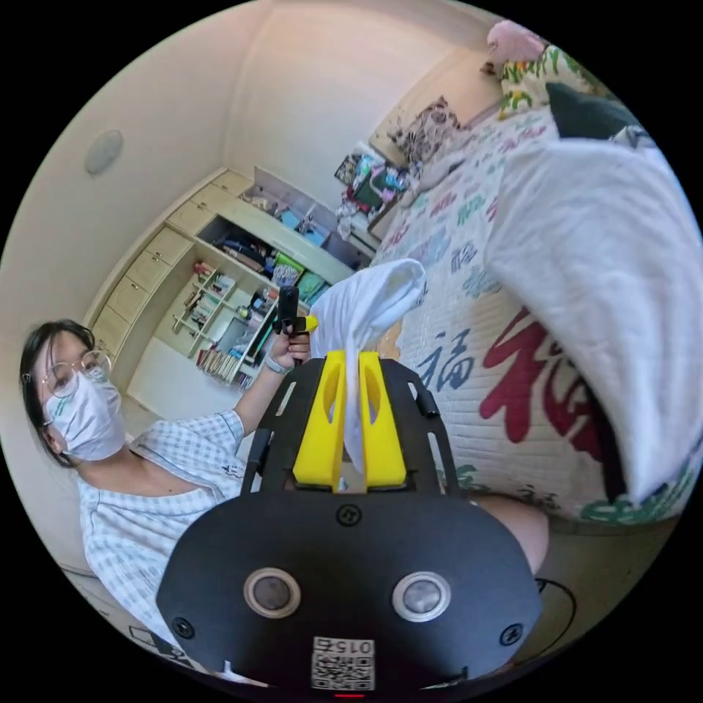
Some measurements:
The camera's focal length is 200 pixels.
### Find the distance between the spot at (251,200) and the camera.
Somewhere near 234.9 centimetres.

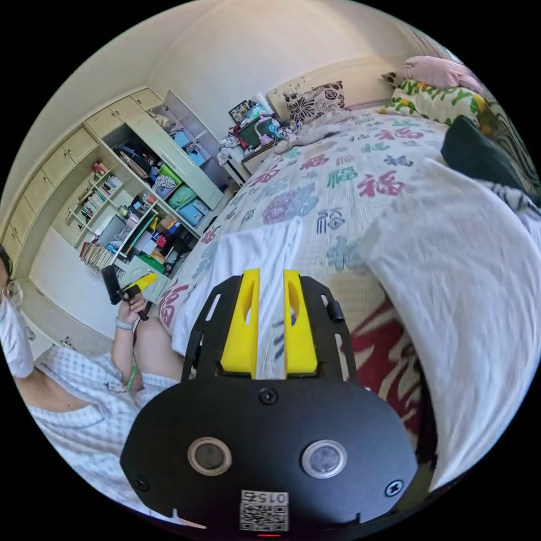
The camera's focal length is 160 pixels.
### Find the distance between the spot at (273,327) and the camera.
Somewhere near 27.1 centimetres.

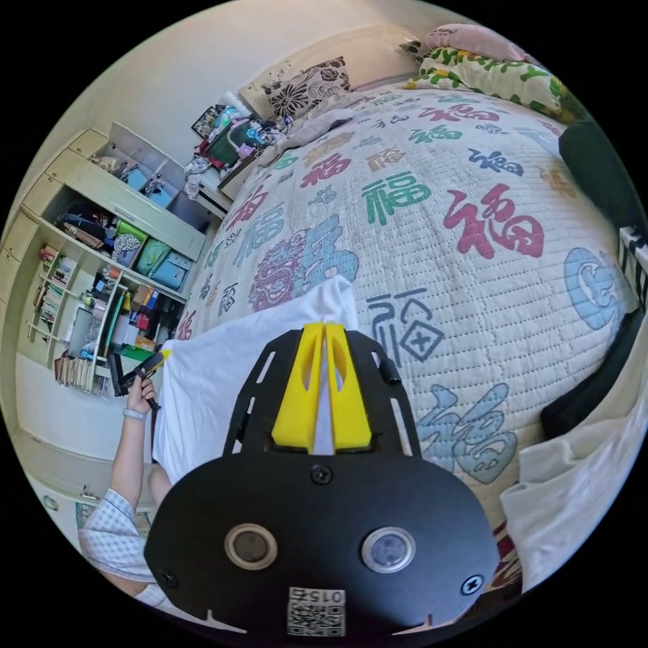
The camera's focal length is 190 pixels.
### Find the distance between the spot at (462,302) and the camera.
Somewhere near 14.6 centimetres.

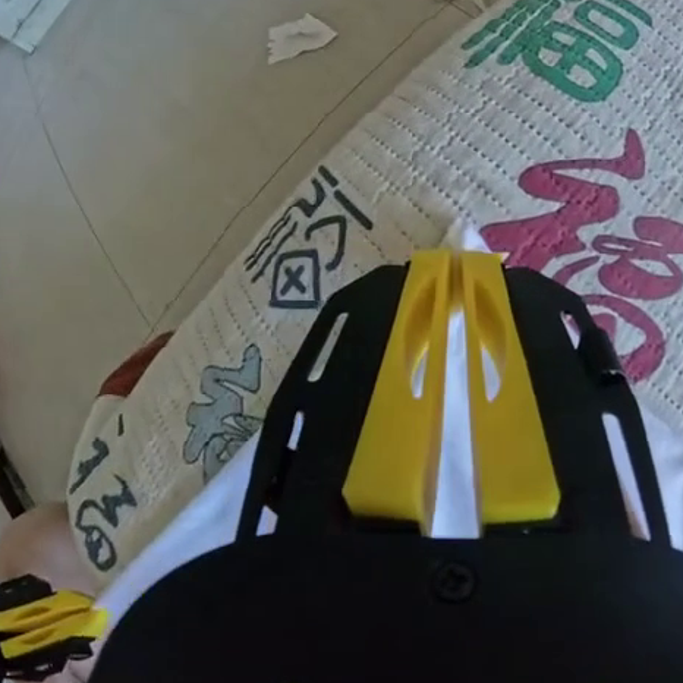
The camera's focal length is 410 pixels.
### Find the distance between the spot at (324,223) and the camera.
Somewhere near 19.1 centimetres.

